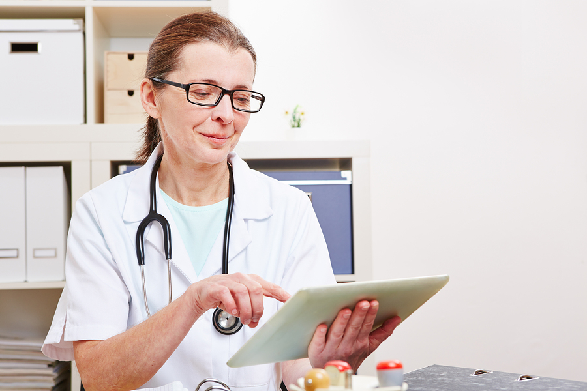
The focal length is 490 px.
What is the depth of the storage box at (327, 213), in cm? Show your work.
Edge pixels: (335, 171), (335, 274)
True size ≈ 34.1 cm
Size in the image = 274 − 171 = 103 px
Distance = focal length × true size / size in the image = 490 × 34.1 / 103 = 162.2 cm
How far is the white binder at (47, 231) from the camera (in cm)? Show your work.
Edge pixels: (47, 166), (47, 281)
True size ≈ 36.0 cm
Size in the image = 281 − 166 = 115 px
Distance = focal length × true size / size in the image = 490 × 36.0 / 115 = 153.4 cm
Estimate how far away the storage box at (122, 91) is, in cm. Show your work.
Edge pixels: (126, 51), (124, 123)
True size ≈ 23.3 cm
Size in the image = √((126 − 124)² + (123 − 51)²) = 72 px
Distance = focal length × true size / size in the image = 490 × 23.3 / 72 = 158.6 cm
